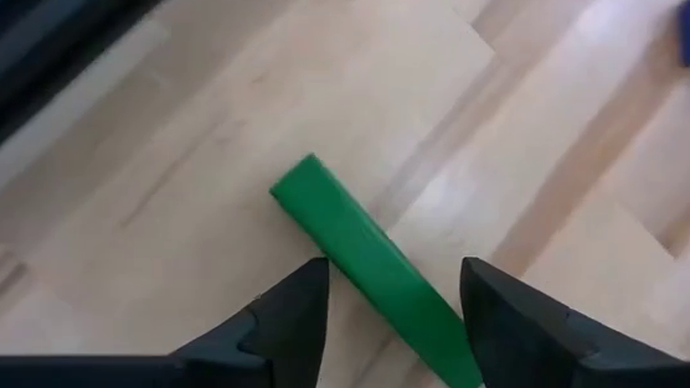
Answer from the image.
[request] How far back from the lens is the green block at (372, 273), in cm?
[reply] 11cm
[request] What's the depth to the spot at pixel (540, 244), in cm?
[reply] 13cm
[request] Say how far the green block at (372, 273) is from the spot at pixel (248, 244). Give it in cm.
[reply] 4cm
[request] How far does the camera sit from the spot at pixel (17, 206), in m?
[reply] 0.11m
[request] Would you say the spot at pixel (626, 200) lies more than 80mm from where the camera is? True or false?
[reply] True
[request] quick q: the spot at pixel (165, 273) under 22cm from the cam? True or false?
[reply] True
